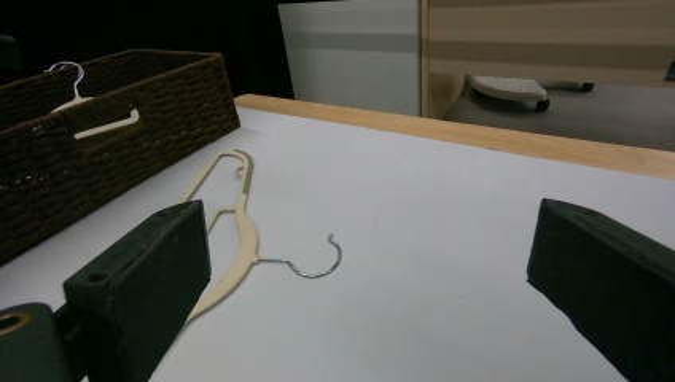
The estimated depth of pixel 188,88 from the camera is 0.49 metres.
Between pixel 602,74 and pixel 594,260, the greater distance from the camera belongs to pixel 602,74.
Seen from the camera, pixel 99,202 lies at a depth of 0.43 metres.
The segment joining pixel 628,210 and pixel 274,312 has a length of 0.32 metres.
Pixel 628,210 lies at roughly 0.31 metres from the camera.
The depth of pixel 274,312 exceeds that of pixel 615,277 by 0.21 metres.
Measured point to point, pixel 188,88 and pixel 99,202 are 0.19 metres apart.
